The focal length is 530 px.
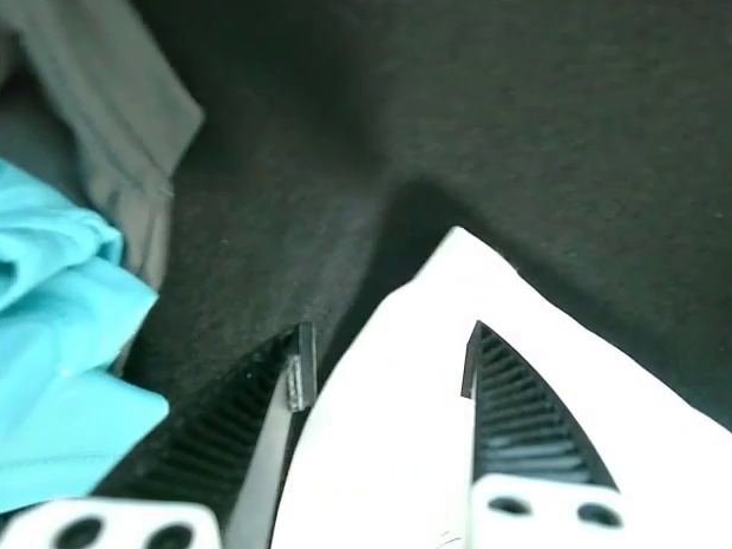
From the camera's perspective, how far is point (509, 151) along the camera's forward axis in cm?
17.6

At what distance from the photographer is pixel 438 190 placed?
179mm

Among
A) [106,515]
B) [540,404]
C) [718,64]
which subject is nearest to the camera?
[106,515]

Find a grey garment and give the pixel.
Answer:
(123,123)

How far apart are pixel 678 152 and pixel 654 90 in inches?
0.84

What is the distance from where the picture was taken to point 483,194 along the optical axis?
0.584ft

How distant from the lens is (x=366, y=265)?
0.18m

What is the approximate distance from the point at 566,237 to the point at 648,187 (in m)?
0.03

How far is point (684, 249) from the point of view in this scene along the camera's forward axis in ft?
0.57

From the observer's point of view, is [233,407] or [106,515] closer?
[106,515]

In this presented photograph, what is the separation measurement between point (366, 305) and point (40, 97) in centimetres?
12.9

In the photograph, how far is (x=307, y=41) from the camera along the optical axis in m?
0.18

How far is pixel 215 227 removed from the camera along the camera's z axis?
0.19m

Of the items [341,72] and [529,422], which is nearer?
[529,422]

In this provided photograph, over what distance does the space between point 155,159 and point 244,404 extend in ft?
0.36

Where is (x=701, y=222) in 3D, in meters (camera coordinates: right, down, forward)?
(0.109, -0.017, 0.173)

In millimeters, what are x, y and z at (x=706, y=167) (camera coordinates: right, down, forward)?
(109, -34, 171)

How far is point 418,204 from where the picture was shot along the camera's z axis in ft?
0.59
